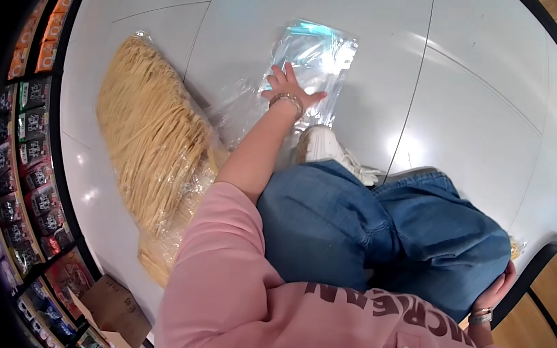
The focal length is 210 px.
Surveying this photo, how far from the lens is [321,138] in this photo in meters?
0.401

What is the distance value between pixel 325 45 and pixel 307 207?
37.4 cm

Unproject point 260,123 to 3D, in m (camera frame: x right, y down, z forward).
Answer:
(-0.031, -0.084, 0.351)

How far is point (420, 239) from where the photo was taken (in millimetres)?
336

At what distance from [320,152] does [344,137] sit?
110 mm

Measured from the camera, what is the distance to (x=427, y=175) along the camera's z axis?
16.24 inches

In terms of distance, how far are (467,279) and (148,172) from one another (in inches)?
27.65

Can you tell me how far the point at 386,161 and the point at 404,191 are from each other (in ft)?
0.296

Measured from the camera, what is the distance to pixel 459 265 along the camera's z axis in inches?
9.76

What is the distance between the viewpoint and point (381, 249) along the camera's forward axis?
0.365 meters

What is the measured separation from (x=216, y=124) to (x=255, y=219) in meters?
0.313

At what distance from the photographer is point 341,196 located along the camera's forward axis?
29.5 cm

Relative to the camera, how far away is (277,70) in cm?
44.6

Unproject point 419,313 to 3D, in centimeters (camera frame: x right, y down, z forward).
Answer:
(17.3, 18.2, 18.1)

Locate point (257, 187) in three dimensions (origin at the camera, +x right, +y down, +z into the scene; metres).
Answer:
(-0.029, 0.018, 0.293)

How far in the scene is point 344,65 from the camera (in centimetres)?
42.5

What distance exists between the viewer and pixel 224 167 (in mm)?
292

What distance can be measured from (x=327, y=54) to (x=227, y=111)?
0.267 m
